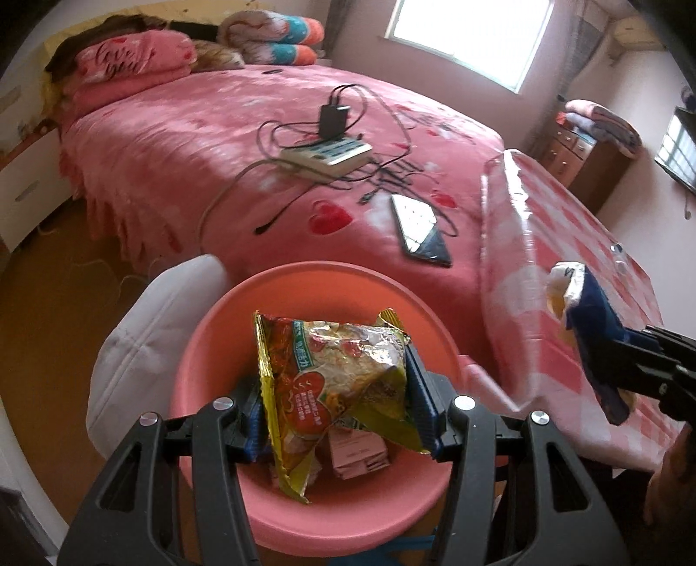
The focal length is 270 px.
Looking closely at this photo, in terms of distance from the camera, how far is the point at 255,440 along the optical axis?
65 mm

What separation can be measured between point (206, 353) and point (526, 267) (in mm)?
271

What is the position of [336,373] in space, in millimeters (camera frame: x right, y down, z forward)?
(-2, 29, 85)

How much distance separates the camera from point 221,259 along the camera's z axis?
33.0cm

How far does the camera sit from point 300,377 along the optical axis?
0.084 meters

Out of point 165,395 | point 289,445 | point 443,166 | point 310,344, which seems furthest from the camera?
point 443,166

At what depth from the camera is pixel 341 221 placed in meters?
0.305

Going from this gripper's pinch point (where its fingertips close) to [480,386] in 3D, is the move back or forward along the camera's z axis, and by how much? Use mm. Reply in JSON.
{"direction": "forward", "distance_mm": 38}

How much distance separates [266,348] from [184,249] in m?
0.369

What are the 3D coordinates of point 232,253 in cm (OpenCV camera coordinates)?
(-14.4, -4.0, 32.2)

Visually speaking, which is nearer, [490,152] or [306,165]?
[306,165]

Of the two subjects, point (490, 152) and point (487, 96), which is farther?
point (487, 96)

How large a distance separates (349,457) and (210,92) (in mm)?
1075

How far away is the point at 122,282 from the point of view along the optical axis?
2.071 feet

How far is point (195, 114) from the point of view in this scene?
50.2 cm

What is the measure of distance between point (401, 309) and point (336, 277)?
0.210 feet

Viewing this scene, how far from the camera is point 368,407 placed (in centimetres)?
9.7

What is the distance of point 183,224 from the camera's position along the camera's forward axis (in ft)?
1.140

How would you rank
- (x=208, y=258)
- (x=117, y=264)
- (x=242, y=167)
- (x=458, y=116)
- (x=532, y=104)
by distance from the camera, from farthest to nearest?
1. (x=532, y=104)
2. (x=458, y=116)
3. (x=117, y=264)
4. (x=242, y=167)
5. (x=208, y=258)

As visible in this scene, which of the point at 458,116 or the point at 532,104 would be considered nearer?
the point at 458,116

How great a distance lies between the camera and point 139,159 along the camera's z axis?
0.373 m

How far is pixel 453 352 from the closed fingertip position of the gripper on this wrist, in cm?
11.6

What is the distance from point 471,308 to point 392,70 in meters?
2.802

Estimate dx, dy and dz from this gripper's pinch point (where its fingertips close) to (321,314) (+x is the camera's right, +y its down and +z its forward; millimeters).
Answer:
(-23, -5, 135)

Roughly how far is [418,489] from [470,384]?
8.9 cm

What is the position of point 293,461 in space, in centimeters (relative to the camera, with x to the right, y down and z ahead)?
(-1.6, 5.5, 6.9)

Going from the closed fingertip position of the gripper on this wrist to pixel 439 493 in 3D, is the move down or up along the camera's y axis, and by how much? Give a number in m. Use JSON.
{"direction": "down", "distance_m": 0.104}
